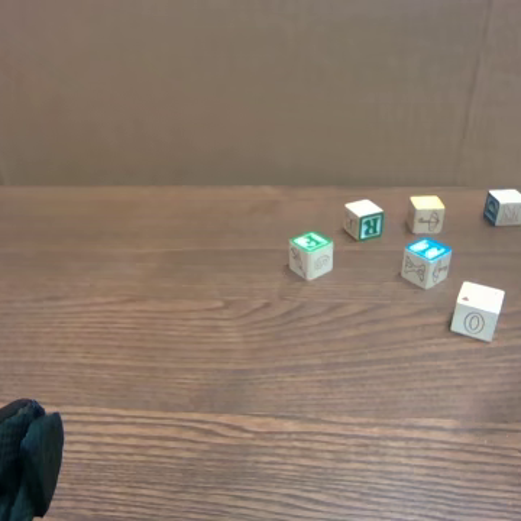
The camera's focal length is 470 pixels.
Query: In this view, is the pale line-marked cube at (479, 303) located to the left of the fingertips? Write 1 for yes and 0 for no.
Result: 0
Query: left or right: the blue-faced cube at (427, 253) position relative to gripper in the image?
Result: right
